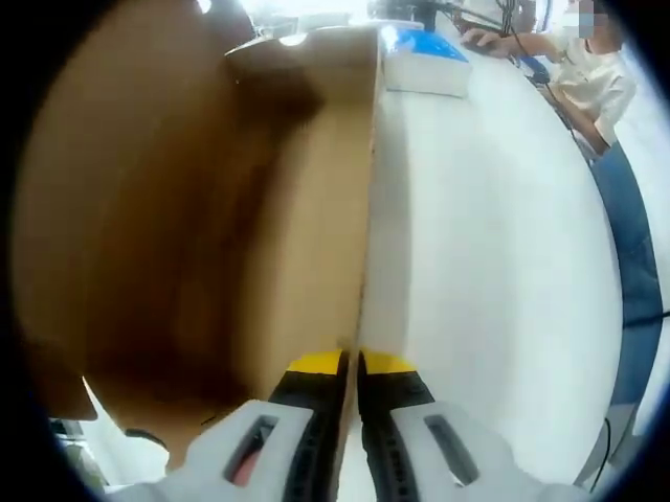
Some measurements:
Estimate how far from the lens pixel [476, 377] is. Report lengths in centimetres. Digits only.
10.8
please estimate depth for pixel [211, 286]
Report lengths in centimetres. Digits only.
14.6
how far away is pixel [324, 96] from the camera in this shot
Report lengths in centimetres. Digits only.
18.7
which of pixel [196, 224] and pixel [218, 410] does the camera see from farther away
pixel [196, 224]
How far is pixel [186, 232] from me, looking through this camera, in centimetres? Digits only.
14.3
